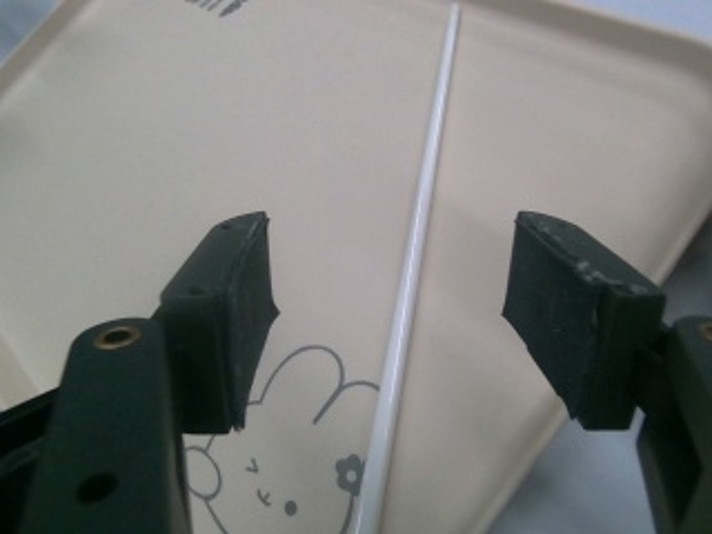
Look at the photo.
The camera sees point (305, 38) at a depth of 24.1 centimetres.
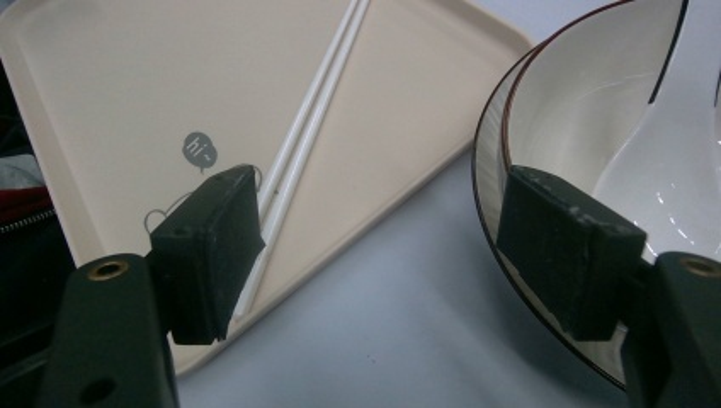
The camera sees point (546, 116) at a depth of 13.5 centimetres.
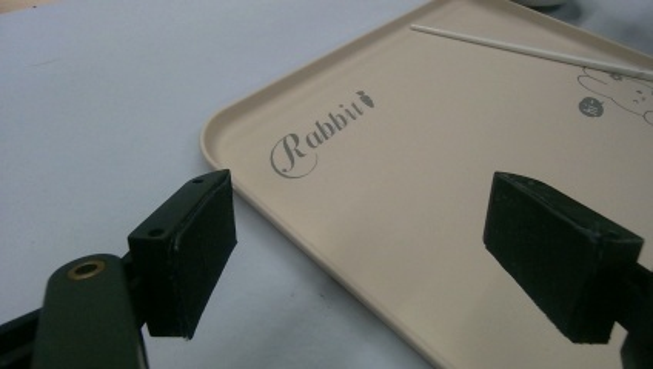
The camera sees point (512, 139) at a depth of 24.4 centimetres.
